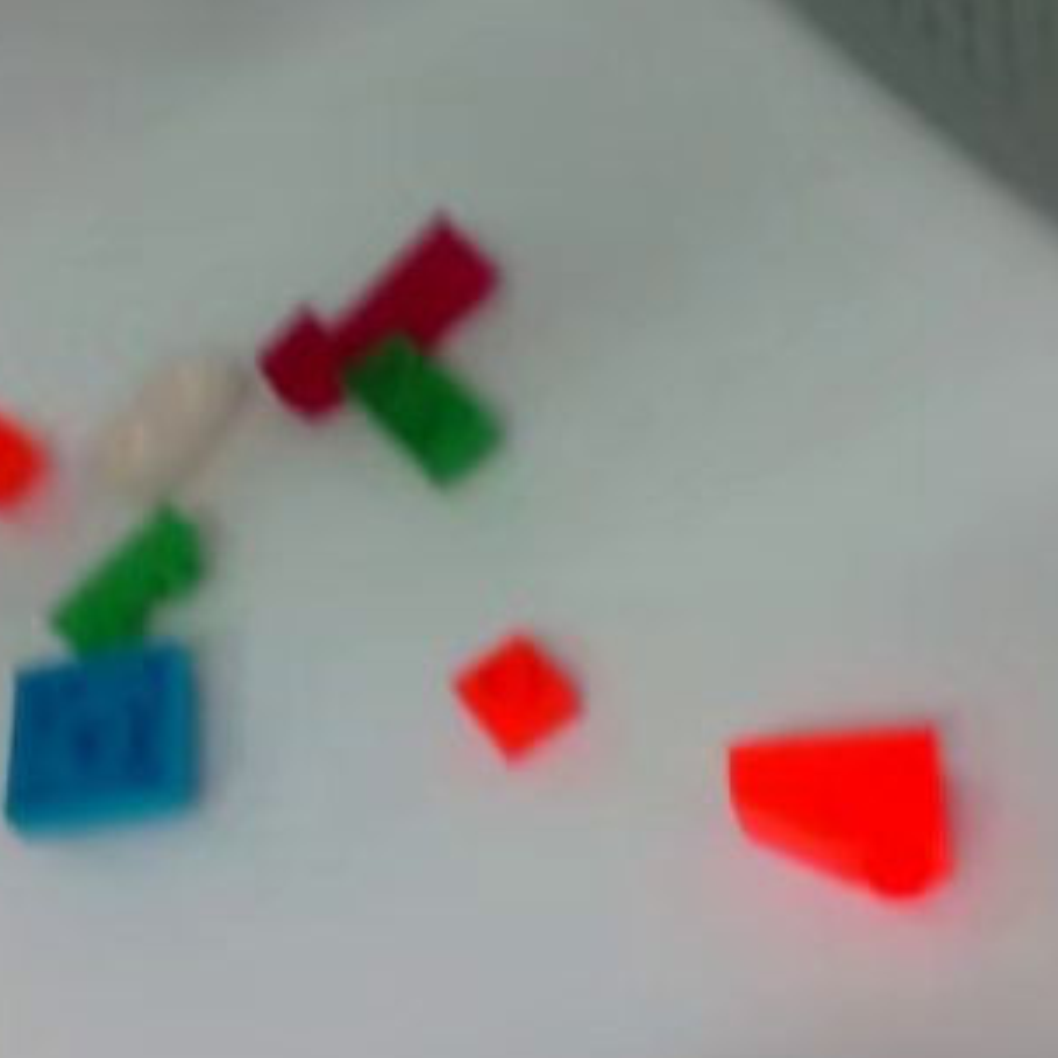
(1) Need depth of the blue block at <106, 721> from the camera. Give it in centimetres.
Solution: 38.0
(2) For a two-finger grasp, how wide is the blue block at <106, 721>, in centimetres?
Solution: 3.4
